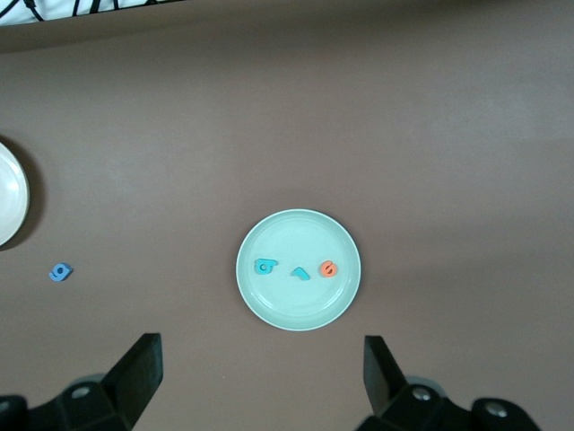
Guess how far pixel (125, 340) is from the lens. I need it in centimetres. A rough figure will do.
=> about 60 centimetres
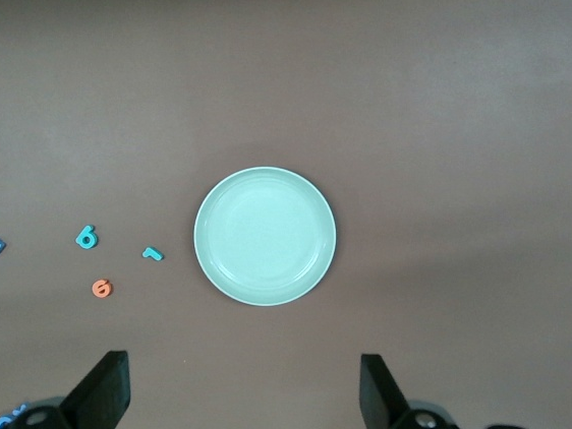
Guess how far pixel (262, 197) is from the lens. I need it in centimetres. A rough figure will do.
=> about 57 centimetres
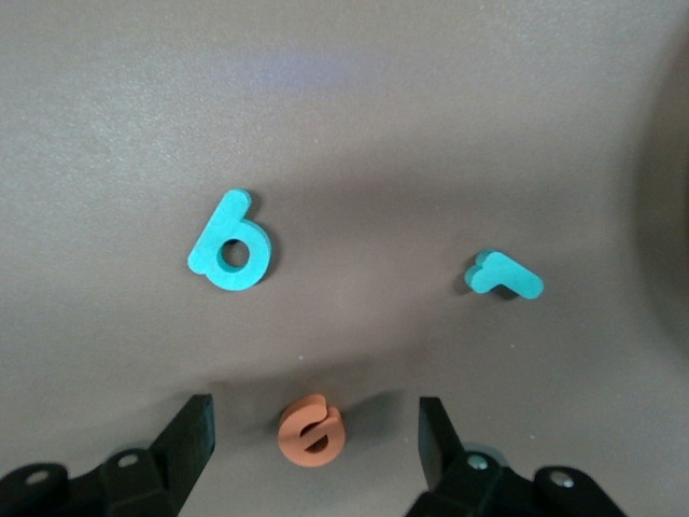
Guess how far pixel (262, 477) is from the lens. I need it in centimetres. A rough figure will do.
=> about 17 centimetres
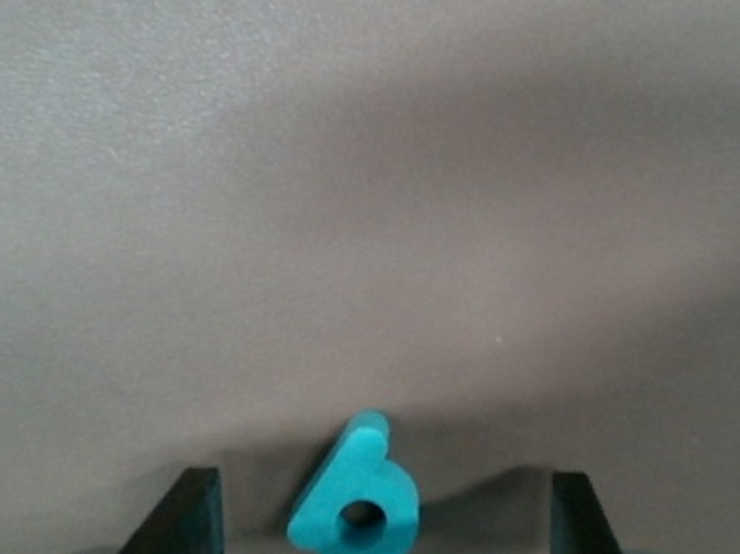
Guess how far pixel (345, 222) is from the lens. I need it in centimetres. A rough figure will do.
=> about 15 centimetres
